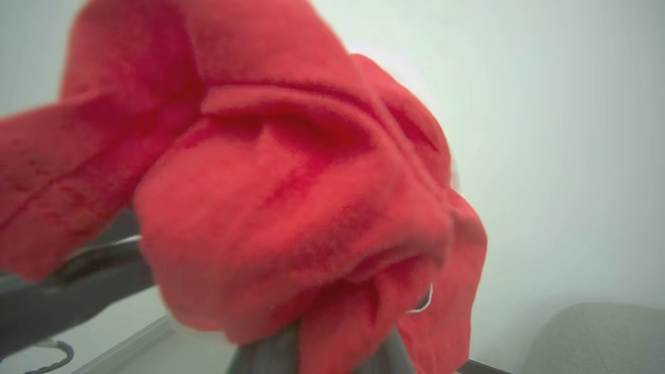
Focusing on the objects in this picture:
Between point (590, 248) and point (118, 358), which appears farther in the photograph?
point (118, 358)

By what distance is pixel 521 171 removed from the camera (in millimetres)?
464

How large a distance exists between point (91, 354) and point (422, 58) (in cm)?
102.9

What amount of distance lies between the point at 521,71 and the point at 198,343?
103.6 cm

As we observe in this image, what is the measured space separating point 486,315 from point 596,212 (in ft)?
0.989

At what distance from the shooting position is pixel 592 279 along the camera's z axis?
1.469 ft

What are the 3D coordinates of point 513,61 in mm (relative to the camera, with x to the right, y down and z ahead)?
(309, -247, 420)

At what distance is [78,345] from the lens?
572 millimetres

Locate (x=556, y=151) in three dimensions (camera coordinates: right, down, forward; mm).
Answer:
(392, -94, 428)

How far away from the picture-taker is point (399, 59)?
0.511m

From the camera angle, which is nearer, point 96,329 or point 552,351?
point 552,351

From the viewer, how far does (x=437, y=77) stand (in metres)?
0.487

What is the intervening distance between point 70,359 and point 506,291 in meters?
1.026

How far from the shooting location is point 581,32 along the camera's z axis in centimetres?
36.3

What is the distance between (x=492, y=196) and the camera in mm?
500

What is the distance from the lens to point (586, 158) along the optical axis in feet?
1.341

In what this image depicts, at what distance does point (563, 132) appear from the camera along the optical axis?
1.364ft

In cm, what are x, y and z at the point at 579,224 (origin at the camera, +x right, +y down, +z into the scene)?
(44.6, 3.4, 43.9)

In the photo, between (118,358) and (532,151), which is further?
(118,358)

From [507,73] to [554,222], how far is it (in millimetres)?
285

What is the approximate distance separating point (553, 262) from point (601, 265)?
75 millimetres
